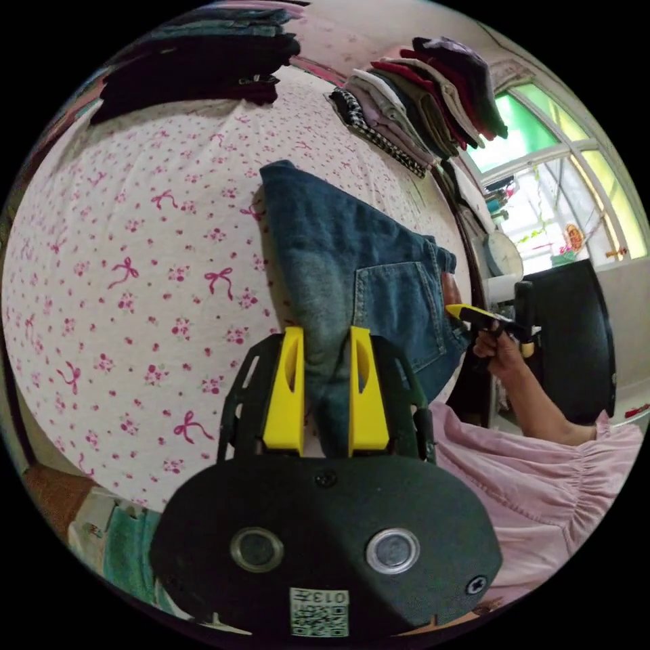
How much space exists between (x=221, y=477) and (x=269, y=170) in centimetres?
25.5

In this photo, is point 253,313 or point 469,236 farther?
point 469,236

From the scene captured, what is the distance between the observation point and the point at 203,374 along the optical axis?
0.469 feet

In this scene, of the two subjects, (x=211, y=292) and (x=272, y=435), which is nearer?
(x=272, y=435)

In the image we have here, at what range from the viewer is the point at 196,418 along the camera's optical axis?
0.438 ft

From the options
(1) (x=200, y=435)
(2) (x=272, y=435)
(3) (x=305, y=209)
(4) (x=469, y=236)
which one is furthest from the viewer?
(4) (x=469, y=236)

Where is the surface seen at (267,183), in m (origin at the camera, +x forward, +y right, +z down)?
(0.164, -0.065, -0.160)

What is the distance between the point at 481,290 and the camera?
62.6 centimetres

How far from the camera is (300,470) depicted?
47 mm

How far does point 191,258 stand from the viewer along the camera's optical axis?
146mm

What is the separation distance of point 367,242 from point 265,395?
0.727 feet

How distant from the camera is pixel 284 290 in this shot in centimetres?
19.4

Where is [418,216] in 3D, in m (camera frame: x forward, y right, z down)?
(0.419, 0.242, -0.305)

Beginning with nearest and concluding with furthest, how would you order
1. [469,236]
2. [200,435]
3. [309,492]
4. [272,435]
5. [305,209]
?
1. [309,492]
2. [272,435]
3. [200,435]
4. [305,209]
5. [469,236]

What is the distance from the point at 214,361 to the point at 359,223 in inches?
9.19

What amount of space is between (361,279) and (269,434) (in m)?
0.192

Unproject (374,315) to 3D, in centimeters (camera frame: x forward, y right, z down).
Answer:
(22.1, 5.5, -1.8)

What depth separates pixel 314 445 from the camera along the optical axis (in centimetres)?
18.2

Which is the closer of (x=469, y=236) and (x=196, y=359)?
(x=196, y=359)

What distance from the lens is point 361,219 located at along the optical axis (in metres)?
0.227

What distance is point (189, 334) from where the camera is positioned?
0.140 meters

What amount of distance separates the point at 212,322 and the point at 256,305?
0.148 feet

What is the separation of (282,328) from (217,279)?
0.261ft
